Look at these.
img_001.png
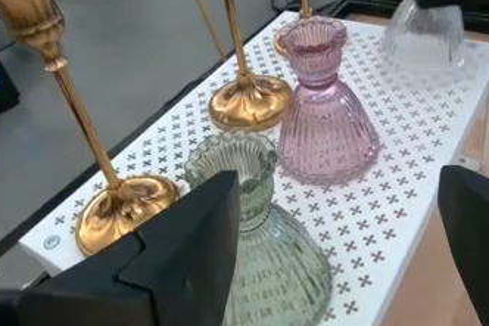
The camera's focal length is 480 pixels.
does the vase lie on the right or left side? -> right
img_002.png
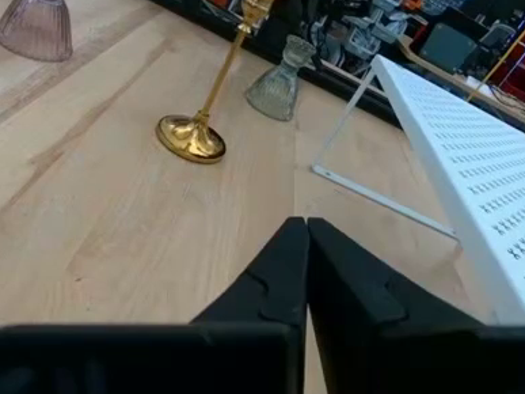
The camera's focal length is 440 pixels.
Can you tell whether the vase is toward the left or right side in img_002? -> left
